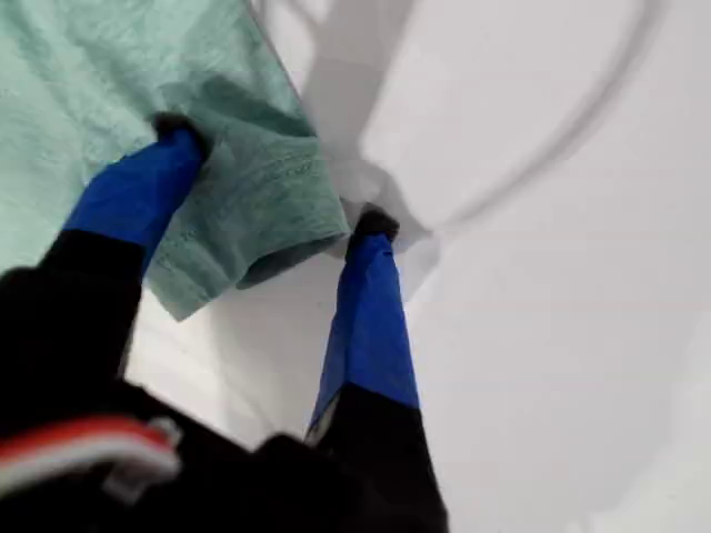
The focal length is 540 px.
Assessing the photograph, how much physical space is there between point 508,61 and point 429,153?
3.1 cm

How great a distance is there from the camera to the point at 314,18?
14.7 cm

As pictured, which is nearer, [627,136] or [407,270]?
[627,136]

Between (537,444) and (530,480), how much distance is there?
19 mm

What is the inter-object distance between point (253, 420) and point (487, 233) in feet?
0.41

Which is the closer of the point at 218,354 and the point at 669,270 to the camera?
the point at 669,270

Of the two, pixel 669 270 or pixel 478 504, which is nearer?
pixel 669 270

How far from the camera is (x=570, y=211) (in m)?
0.16

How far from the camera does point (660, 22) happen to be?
0.13 meters

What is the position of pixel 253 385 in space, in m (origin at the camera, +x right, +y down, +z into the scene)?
(-0.039, 0.047, 0.215)

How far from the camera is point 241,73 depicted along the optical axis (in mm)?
148

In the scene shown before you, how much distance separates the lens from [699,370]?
0.17 metres

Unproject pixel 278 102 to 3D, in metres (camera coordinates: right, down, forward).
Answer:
(-0.020, -0.045, 0.150)

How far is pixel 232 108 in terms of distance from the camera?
0.15 meters

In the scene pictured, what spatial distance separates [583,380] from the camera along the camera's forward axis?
0.603 feet

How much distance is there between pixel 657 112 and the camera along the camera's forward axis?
0.14 meters

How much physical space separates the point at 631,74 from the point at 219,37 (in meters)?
0.11

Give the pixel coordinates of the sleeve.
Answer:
(250, 183)
